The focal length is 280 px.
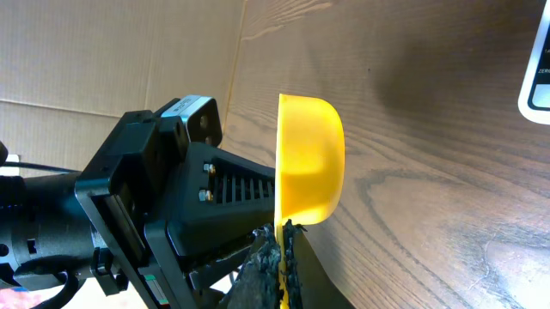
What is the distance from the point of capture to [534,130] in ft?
0.54

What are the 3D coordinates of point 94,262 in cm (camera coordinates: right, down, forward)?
(-8.0, 4.9, 12.4)

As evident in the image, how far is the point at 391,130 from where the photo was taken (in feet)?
0.86

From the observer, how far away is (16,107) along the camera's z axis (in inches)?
25.22

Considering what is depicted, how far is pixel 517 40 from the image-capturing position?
178 mm

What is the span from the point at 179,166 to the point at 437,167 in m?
0.19

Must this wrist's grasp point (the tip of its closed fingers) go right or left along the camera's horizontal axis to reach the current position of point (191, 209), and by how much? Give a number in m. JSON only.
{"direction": "left", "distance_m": 0.034}

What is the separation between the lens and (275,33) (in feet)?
1.82

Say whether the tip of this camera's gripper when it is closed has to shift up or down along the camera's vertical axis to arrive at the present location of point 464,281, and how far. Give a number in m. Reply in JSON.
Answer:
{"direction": "down", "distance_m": 0.054}

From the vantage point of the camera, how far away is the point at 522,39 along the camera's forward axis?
0.18m

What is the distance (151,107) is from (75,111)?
17.6cm

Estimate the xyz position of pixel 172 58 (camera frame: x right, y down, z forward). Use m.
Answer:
(-0.262, -0.248, 0.731)

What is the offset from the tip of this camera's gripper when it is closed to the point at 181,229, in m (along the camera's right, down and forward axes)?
(-0.036, -0.004, 0.018)

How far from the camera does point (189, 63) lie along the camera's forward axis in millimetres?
748

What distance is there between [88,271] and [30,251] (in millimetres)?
25

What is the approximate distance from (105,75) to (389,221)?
0.72 metres

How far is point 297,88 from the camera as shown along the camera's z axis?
0.45 meters

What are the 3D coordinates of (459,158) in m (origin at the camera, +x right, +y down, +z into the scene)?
(0.137, 0.004, 0.203)

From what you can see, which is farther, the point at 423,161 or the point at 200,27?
the point at 200,27

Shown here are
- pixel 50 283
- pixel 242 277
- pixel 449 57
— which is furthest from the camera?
pixel 449 57

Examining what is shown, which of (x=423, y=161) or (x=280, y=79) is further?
(x=280, y=79)

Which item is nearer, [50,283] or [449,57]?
[50,283]

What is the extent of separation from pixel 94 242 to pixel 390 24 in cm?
30.4

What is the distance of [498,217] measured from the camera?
0.578ft

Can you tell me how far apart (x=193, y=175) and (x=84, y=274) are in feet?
0.23

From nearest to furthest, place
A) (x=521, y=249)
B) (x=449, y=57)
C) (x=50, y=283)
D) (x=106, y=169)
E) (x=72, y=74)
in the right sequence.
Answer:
(x=106, y=169), (x=50, y=283), (x=521, y=249), (x=449, y=57), (x=72, y=74)

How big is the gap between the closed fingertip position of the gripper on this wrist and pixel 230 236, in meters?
0.04
